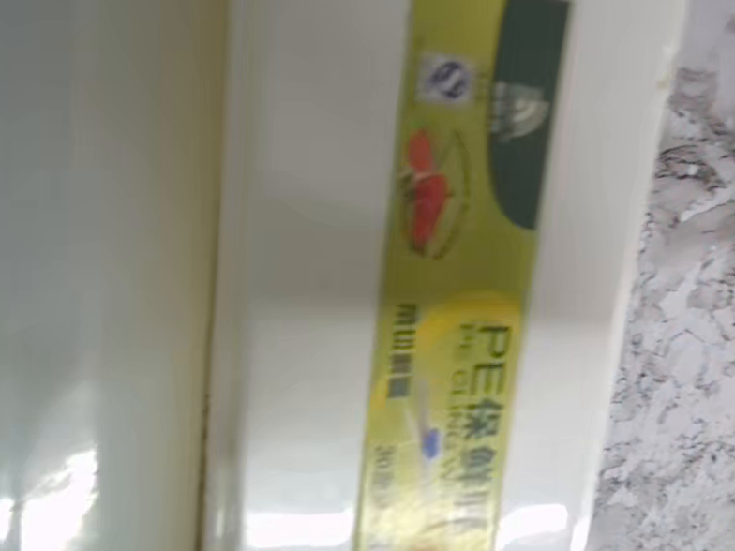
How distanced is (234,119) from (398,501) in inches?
2.87

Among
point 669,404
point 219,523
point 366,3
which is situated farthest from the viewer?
point 669,404

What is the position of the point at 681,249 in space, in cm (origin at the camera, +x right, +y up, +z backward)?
(12.4, 0.9, -23.0)

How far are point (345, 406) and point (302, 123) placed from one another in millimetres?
47

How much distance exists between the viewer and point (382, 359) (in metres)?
0.116

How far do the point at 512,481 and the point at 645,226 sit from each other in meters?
0.132

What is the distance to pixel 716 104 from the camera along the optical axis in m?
0.216

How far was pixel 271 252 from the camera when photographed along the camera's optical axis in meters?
0.107

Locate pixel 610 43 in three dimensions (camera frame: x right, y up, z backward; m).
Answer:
(0.046, 0.041, -0.111)

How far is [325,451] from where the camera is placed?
0.118 meters

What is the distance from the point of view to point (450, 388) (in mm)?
121

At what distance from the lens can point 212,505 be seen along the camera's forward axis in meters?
0.123

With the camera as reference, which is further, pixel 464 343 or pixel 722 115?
pixel 722 115

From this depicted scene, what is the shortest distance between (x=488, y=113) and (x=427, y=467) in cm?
6.5

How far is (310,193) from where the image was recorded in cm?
10.6

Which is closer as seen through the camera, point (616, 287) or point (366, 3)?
point (366, 3)

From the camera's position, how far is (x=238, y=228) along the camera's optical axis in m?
0.108

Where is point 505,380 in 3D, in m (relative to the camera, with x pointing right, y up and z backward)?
(0.028, -0.020, -0.124)

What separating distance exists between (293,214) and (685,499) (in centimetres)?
24.6

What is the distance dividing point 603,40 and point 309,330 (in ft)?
0.238

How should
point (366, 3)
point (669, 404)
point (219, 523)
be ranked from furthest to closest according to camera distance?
point (669, 404), point (219, 523), point (366, 3)

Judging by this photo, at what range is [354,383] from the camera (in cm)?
11.6

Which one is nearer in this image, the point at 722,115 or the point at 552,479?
the point at 552,479
